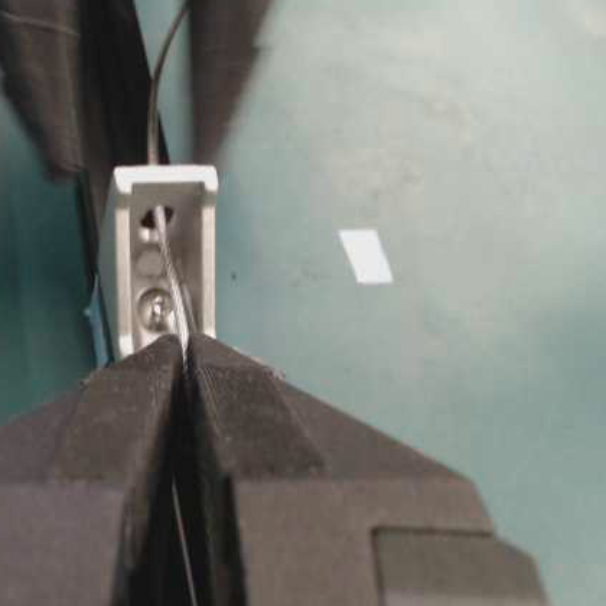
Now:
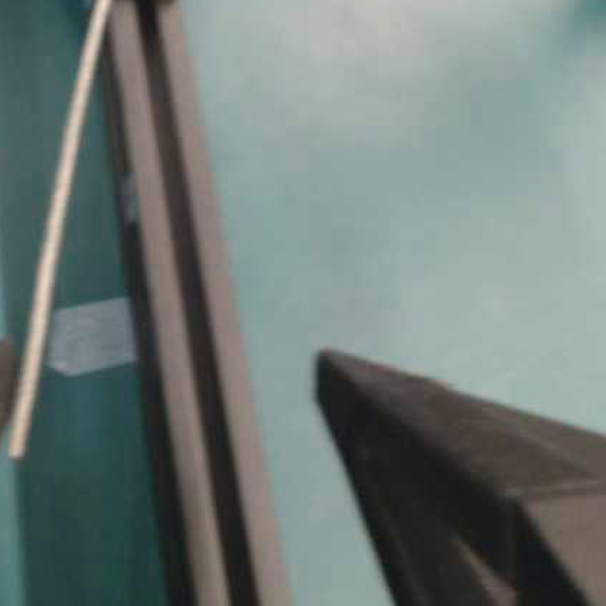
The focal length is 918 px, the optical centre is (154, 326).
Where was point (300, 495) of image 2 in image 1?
out of view
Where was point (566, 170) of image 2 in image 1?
out of view
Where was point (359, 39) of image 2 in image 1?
[453, 343]
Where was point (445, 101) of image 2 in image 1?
[575, 417]
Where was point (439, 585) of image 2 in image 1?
on the gripper
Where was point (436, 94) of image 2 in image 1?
[562, 408]
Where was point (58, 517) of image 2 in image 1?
out of view
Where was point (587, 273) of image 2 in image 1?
out of view
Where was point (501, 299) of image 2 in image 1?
out of view
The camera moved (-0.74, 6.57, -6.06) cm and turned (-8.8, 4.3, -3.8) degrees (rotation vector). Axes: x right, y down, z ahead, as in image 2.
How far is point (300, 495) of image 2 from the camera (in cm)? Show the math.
In image 1: out of view, so can't triangulate
Depth ~ 22.6 cm
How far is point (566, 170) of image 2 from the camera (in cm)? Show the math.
In image 1: out of view, so can't triangulate
Depth ~ 29.5 cm
